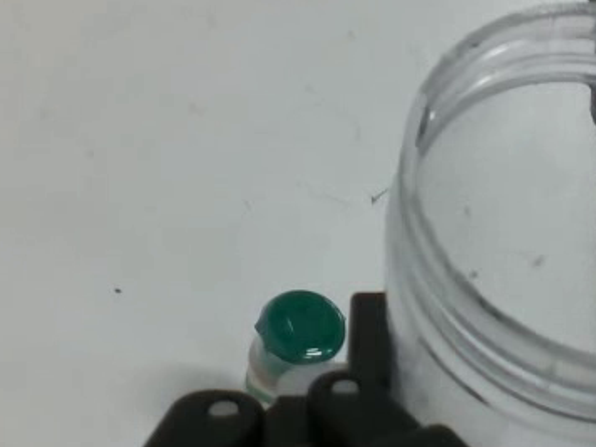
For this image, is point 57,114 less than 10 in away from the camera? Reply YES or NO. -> NO.
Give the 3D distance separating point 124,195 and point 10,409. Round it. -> Straight line: 6 in.
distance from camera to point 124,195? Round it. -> The depth is 23 in.
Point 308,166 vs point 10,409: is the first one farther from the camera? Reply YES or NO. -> YES.
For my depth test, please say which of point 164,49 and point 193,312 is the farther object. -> Point 164,49 is deeper.
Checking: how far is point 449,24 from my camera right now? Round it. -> Looks like 29 in.
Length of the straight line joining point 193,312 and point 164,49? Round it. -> I get 8 in.
